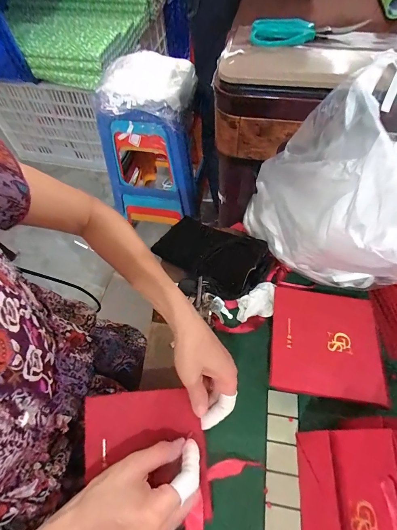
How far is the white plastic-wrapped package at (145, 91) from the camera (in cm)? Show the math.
Endpoints: (95, 90), (195, 90)
True size ≈ 30.0 cm
Size in pixels = 195 − 95 = 100 px
Focal length ≈ 290 px
Distance = focal length × true size / size in pixels = 290 × 30.0 / 100 = 87.0 cm
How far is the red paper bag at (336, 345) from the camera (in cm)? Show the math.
Endpoints: (277, 285), (388, 406)
True size ≈ 23.4 cm
Size in pixels = √((388 − 277)² + (406 − 285)²) = 164 px
Distance = focal length × true size / size in pixels = 290 × 23.4 / 164 = 41.4 cm
